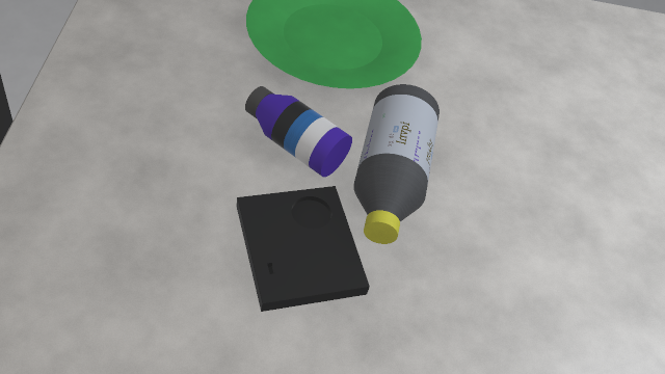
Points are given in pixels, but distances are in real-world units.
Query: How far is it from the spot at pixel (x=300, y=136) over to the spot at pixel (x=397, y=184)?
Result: 10.6 centimetres.
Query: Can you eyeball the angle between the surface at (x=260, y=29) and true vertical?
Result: 76 deg.
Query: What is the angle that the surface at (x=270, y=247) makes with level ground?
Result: 0 deg.
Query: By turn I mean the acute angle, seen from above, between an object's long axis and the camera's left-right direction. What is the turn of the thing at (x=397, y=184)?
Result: 78 deg.
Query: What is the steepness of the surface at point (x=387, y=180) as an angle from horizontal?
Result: 35 deg.
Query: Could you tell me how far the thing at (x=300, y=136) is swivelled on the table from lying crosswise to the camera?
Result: 39 deg.
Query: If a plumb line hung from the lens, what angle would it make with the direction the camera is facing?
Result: 40 deg.
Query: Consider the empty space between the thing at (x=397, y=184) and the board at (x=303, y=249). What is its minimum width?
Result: 1.2 centimetres.
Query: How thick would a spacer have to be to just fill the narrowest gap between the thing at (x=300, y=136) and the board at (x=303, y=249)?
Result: 1.4 centimetres.
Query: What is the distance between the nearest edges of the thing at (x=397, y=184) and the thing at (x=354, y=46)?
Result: 3.8 centimetres.
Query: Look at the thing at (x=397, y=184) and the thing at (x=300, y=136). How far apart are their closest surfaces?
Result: 1.2 centimetres.
